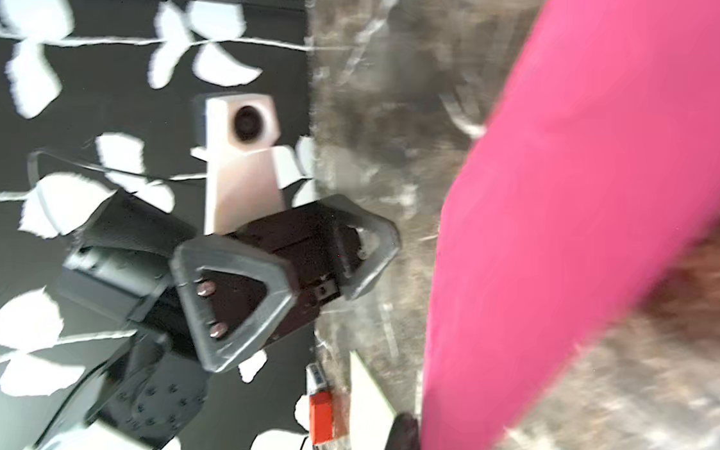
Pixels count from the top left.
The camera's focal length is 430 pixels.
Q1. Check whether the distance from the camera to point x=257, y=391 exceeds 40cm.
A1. Yes.

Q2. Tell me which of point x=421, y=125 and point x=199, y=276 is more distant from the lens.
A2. Point x=421, y=125.

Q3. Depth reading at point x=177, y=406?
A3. 32.4cm.

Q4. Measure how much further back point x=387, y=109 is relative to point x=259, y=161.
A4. 10.9cm.

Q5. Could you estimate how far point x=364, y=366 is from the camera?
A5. 49.9cm.

